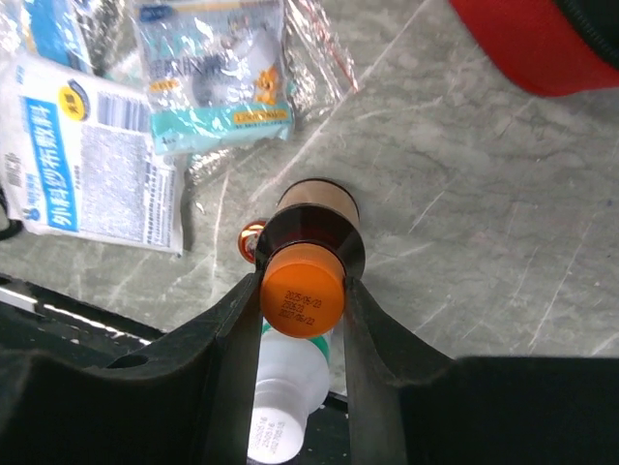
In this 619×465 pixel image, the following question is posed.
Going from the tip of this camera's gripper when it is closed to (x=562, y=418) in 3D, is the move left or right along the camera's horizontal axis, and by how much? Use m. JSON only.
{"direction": "right", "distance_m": 0.021}

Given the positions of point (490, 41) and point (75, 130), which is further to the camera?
point (75, 130)

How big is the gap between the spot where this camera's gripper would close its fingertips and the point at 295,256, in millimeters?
17

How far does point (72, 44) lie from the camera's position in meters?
0.220

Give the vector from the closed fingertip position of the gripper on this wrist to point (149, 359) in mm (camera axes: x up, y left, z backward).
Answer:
(-4, 25, 76)

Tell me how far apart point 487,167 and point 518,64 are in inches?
2.28

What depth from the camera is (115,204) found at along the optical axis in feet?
0.782

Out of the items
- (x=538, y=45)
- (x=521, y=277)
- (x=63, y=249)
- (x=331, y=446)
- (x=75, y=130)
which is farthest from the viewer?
(x=331, y=446)

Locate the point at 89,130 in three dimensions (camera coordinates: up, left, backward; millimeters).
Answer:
(54, 116, -223)

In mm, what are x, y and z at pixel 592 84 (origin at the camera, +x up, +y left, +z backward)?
(60, -114, -165)

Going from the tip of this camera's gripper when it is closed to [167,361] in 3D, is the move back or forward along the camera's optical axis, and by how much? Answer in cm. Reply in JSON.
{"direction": "back", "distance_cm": 7.7}

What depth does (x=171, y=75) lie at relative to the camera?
0.206 m

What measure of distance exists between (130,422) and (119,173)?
0.210 m

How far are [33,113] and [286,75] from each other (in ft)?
0.439

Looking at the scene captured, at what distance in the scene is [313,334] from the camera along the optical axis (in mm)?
138

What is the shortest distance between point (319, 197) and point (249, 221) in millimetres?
69

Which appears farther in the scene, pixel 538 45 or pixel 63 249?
pixel 63 249

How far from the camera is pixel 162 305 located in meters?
0.272

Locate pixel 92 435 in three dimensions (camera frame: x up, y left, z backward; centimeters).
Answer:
(-1.9, 2.1, -4.0)

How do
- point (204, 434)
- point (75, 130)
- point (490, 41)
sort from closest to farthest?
point (204, 434), point (490, 41), point (75, 130)

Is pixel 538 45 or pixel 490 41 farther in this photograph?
pixel 490 41

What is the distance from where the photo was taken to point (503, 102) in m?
0.218

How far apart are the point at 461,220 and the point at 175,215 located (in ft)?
0.537

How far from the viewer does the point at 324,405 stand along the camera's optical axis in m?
0.281

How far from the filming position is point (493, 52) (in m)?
0.201

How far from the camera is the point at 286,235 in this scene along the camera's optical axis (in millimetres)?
154

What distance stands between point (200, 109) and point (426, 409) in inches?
7.78
